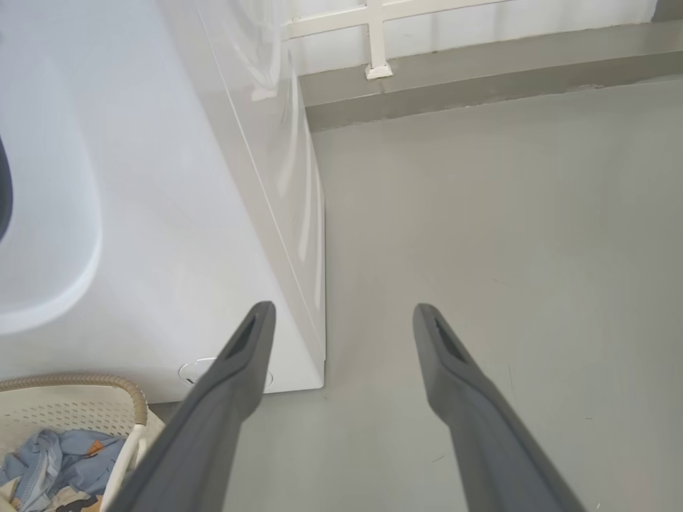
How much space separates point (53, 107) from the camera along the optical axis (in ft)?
0.621

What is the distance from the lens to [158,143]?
0.191m

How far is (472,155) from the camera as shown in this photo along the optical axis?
739 mm

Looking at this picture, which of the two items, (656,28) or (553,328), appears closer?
(553,328)

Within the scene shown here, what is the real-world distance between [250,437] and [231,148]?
0.366 meters

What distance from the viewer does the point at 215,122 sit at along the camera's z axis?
0.194 meters

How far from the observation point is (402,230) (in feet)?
2.045

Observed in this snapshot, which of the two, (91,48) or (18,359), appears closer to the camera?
(91,48)

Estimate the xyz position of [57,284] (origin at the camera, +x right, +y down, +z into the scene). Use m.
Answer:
(-0.252, 0.025, 0.296)

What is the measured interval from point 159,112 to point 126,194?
0.211 ft

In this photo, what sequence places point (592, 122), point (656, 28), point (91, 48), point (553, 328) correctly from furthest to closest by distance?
1. point (656, 28)
2. point (592, 122)
3. point (553, 328)
4. point (91, 48)

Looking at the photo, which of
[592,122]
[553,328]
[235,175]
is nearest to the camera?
[235,175]

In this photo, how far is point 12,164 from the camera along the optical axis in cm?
21.6

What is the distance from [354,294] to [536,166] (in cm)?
45.5

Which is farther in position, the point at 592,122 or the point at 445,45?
the point at 445,45

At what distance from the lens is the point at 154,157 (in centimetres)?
19.6

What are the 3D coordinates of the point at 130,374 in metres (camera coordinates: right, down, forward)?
(-0.241, 0.136, 0.387)

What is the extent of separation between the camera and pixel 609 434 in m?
0.365

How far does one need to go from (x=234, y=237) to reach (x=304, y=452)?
0.970 feet

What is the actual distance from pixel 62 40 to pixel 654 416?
0.585m

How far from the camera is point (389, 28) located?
932 mm

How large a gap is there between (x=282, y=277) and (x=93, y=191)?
148mm

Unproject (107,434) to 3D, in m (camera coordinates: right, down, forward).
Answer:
(-0.312, 0.239, 0.446)
